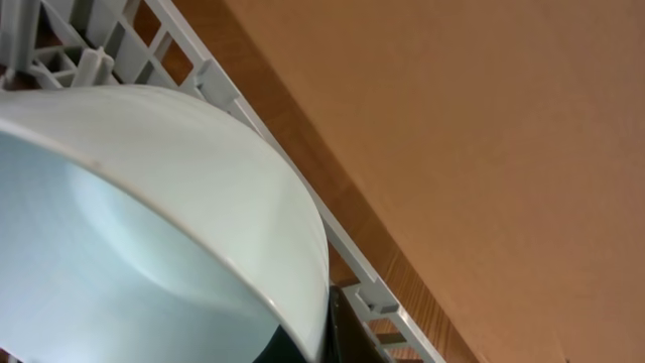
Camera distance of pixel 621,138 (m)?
Roughly 0.298m
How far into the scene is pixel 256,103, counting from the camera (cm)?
Roughly 38.6cm
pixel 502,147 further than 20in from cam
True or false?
False
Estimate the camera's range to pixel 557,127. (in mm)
Roughly 316mm
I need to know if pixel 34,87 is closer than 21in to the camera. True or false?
True
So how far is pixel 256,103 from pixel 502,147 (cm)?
Roughly 27.8cm
